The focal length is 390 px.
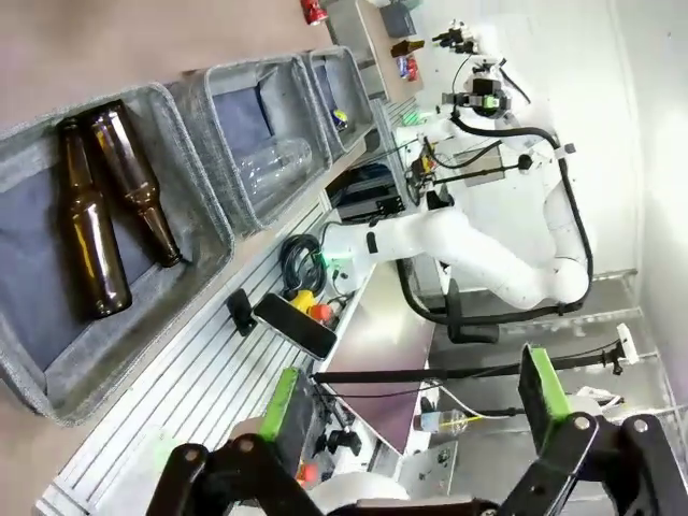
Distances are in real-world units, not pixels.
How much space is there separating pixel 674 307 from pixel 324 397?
9.621 feet

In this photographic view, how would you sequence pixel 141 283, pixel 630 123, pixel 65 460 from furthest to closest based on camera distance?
pixel 630 123, pixel 141 283, pixel 65 460

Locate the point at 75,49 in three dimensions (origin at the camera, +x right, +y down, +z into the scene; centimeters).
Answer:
(-30.7, -24.5, 32.0)

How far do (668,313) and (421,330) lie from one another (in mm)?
2500

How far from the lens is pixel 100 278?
0.997ft

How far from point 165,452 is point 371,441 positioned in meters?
0.65

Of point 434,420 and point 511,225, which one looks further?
point 511,225

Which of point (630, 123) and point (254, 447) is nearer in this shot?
point (254, 447)

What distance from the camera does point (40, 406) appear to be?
203mm

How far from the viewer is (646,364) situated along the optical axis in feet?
7.78

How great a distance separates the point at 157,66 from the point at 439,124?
1.64 metres

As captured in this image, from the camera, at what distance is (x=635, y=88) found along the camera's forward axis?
224.9 cm

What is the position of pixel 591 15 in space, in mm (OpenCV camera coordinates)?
(1870, -1878, 2077)

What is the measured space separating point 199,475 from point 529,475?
8.0cm

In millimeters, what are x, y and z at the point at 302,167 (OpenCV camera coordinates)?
(-77, -178, 700)

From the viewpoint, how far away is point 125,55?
0.39 metres

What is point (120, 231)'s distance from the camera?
37.5cm

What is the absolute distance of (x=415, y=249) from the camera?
97.9cm

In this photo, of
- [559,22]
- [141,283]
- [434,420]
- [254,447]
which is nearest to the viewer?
[254,447]

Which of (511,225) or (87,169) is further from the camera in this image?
(511,225)

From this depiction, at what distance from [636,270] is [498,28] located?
8.278 feet

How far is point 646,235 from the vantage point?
8.756ft

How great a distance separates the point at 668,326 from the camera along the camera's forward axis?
233.1 cm
